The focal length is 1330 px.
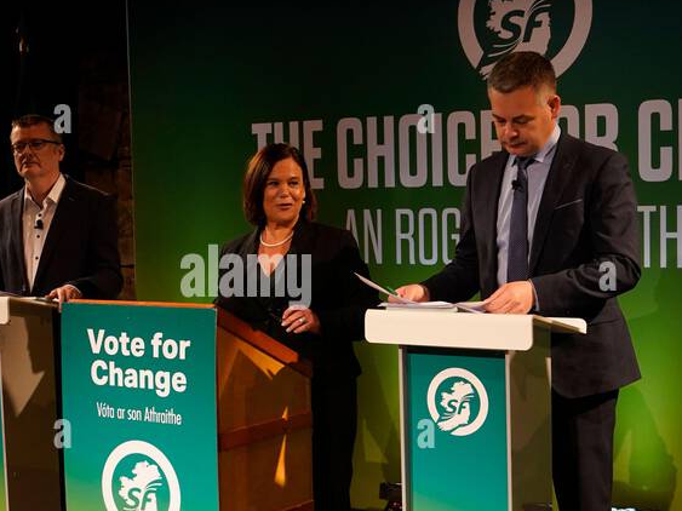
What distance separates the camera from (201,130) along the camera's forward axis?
642 centimetres

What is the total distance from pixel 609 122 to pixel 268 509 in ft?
8.01

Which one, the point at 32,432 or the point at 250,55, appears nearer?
the point at 32,432

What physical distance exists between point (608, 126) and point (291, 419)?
7.29 ft

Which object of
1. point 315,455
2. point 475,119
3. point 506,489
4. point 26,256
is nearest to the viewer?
point 506,489

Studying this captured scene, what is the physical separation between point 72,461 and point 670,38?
2.89 m

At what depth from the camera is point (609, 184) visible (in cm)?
339

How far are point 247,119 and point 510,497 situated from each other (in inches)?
139

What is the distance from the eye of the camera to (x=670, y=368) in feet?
17.3

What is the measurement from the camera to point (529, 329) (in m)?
2.94

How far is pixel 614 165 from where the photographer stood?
3401 millimetres

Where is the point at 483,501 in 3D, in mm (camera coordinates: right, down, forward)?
(334, 576, 3107)

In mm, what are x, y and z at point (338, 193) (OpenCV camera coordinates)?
(-13, -281, 6046)

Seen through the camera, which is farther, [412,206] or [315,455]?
[412,206]

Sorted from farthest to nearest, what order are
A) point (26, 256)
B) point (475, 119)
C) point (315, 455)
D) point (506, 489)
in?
point (475, 119)
point (26, 256)
point (315, 455)
point (506, 489)

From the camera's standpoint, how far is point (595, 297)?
327 cm

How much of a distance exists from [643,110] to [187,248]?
2.33 meters

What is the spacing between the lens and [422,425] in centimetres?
319

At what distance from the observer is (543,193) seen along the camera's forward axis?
343 cm

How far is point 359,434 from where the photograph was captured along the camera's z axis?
616 centimetres

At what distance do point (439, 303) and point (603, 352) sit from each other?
1.64ft

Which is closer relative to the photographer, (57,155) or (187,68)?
(57,155)

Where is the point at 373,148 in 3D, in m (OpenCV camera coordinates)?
(0.14, -0.47, 5.92)
